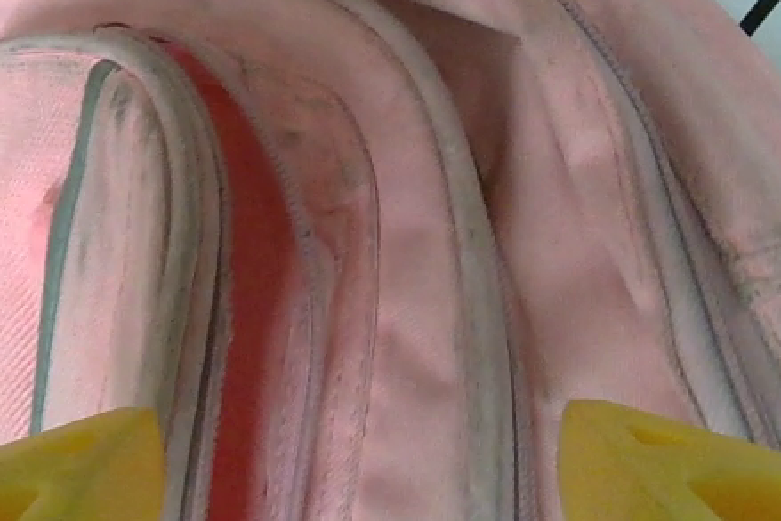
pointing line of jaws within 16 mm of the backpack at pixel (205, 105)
No
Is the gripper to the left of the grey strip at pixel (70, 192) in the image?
No
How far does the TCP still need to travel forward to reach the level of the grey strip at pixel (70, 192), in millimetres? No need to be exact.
54
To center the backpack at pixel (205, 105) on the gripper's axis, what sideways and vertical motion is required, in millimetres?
left 28; up 26
